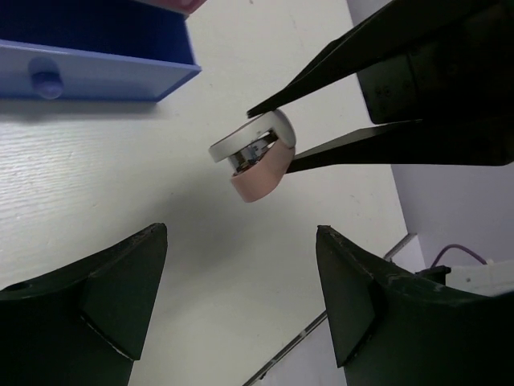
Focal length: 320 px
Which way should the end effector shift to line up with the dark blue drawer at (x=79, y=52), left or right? That's left.
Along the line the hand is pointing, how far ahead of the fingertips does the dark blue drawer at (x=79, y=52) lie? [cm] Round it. 12 cm from the fingertips.
